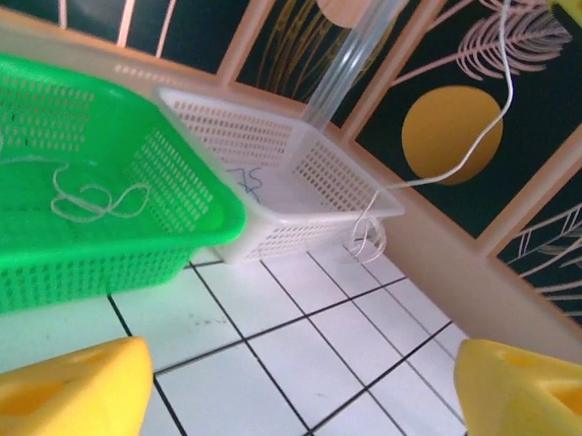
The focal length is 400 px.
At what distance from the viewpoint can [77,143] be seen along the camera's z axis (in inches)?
17.87

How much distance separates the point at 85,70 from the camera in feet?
1.70

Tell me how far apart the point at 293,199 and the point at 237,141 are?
0.444ft

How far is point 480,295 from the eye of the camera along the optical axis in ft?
2.23

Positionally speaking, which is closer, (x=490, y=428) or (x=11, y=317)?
(x=490, y=428)

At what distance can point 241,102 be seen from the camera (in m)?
0.73

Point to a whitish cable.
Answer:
[100, 209]

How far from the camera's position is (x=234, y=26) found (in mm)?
616

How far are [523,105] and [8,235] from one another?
2.323 feet

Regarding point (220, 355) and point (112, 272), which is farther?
point (220, 355)

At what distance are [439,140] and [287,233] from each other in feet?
1.37

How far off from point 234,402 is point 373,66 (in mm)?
686

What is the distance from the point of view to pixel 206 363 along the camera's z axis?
1.125ft

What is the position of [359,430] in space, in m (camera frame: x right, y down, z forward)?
(0.063, 0.196, 0.370)

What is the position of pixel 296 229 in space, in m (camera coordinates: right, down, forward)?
(0.006, 0.012, 0.451)

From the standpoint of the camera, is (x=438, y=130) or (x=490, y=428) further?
(x=438, y=130)

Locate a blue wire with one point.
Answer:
(243, 177)

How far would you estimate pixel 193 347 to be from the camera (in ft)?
1.15

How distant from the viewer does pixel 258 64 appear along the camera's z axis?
69.7cm
